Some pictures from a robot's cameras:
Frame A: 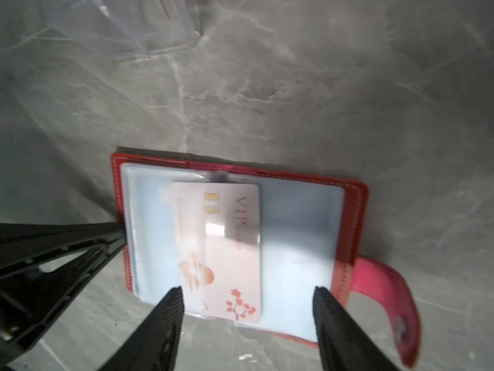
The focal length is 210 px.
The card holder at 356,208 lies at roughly 111 mm from the camera.
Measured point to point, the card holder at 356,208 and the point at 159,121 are 123 mm apart.
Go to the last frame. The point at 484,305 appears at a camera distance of 109 mm.
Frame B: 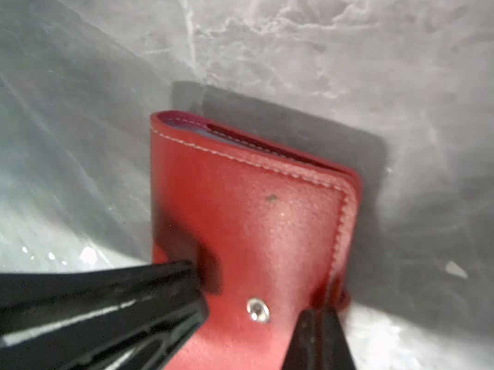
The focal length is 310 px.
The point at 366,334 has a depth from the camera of 107 mm.
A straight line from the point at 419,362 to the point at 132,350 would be 93 mm long.
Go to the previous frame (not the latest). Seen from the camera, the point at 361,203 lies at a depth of 110 mm.
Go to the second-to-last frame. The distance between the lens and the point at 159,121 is 127 mm.
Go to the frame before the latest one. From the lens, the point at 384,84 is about 95 mm away.
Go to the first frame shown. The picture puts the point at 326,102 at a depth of 102 mm.
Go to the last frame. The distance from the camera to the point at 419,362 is 99 mm.
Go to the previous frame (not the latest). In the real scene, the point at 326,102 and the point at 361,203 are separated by 52 mm, point to point.
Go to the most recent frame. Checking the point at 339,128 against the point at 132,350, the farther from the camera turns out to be the point at 132,350.
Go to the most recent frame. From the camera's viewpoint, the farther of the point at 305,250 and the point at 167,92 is the point at 167,92.
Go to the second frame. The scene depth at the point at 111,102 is 143 mm.
